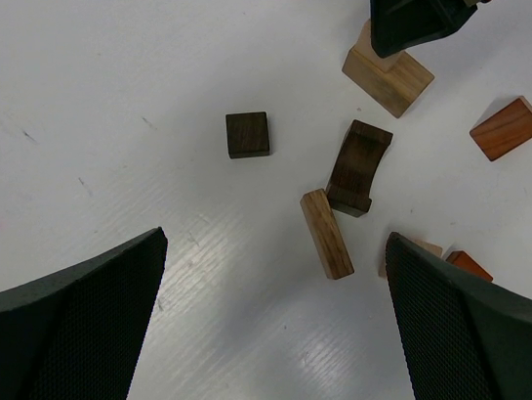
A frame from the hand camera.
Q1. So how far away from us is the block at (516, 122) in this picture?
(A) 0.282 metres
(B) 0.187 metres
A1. A

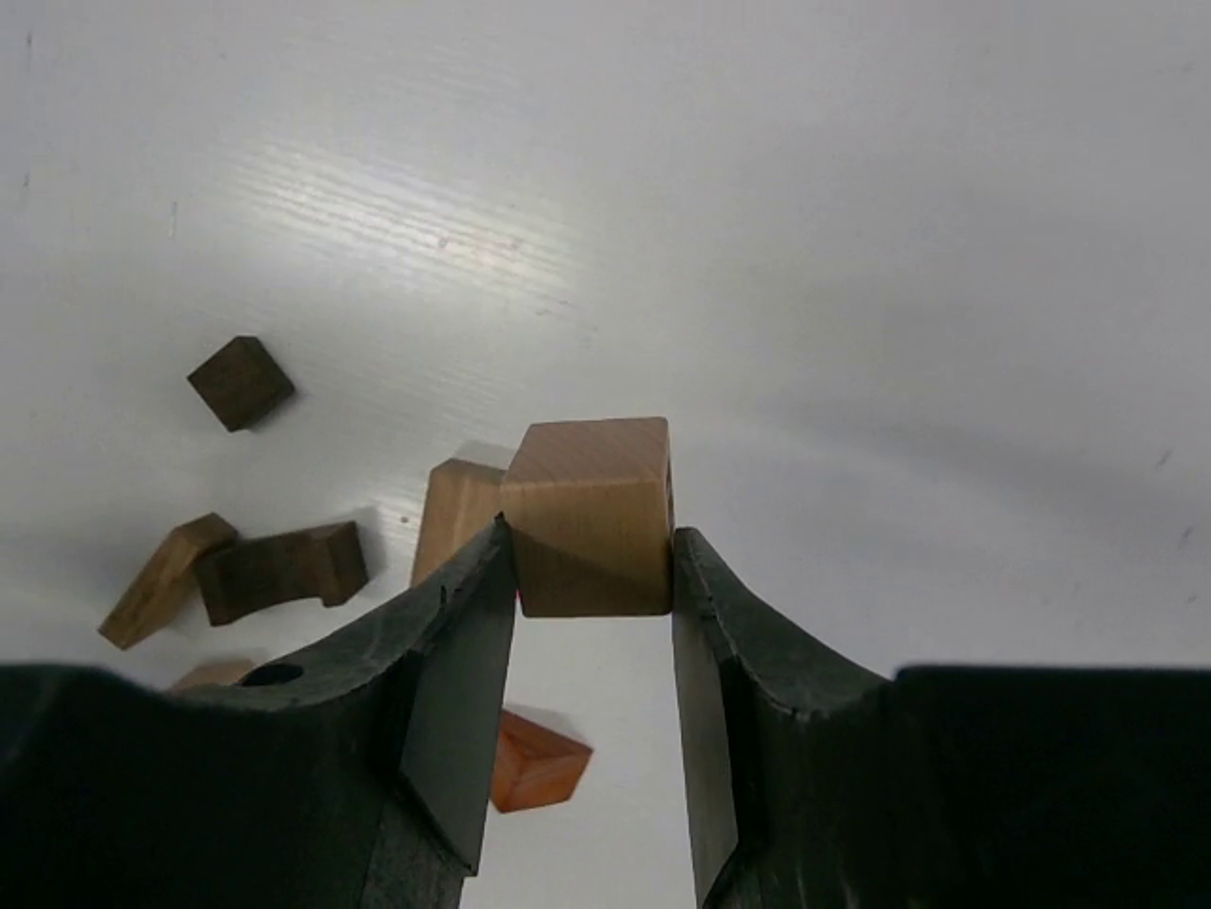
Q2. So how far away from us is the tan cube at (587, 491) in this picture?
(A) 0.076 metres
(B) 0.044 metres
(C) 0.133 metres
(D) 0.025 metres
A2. C

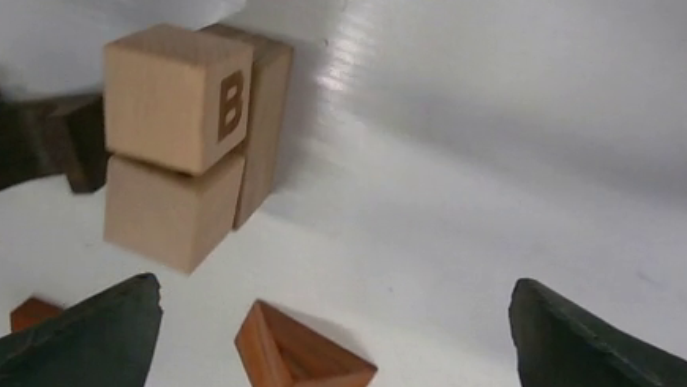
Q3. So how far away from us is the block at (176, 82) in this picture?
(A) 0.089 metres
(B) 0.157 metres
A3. B

